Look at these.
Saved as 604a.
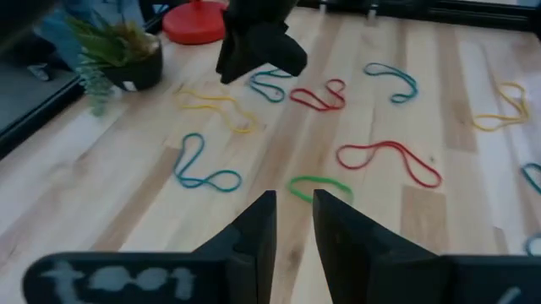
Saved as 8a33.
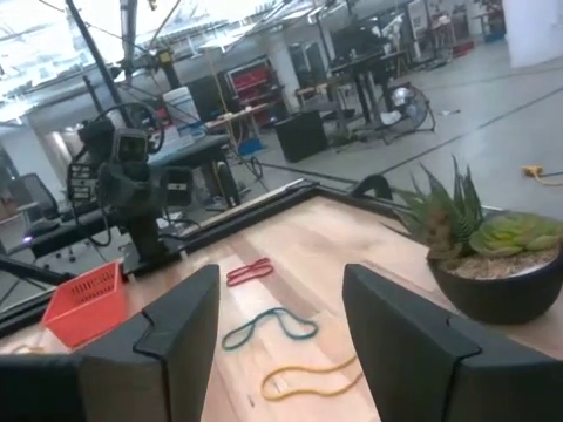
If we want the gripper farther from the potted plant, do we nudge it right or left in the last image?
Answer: Left
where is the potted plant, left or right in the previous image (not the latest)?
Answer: Left
